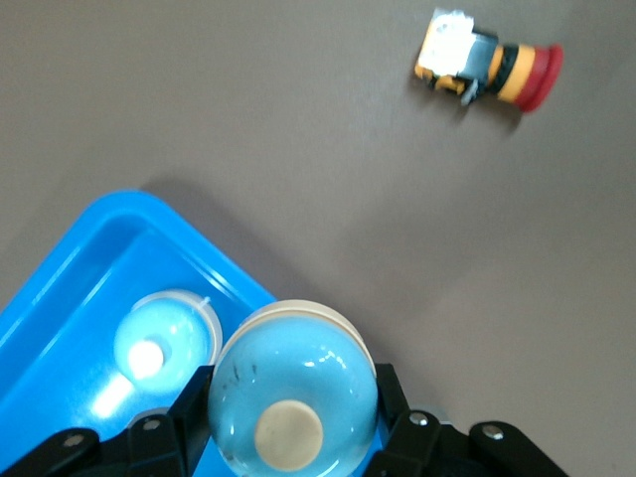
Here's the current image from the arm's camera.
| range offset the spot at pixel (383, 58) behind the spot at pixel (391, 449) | 6.1 inches. |
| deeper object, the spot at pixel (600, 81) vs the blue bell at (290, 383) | The spot at pixel (600, 81). |
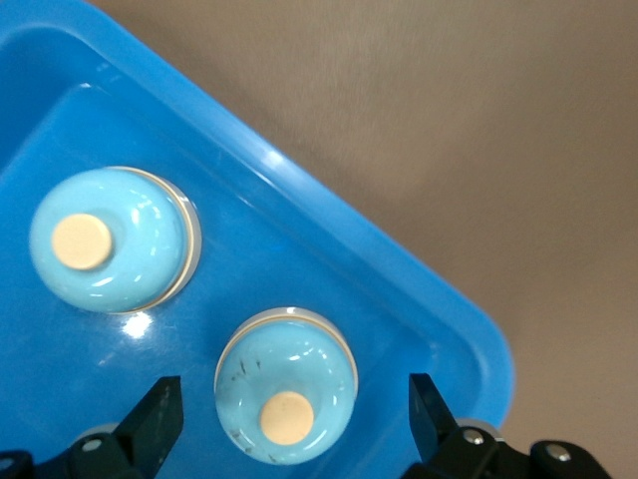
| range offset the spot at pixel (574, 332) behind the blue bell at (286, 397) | 2.1 inches. |
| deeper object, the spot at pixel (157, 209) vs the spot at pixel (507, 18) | The spot at pixel (507, 18). |
